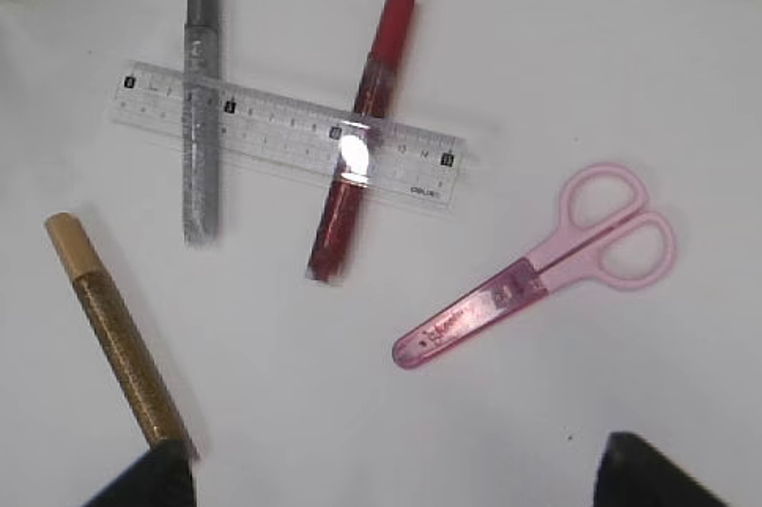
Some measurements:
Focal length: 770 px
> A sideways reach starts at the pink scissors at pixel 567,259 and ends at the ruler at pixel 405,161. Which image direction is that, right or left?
left
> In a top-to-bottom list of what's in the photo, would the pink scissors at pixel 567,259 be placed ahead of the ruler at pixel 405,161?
no
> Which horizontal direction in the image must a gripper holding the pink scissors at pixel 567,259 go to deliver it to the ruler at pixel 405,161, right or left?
left
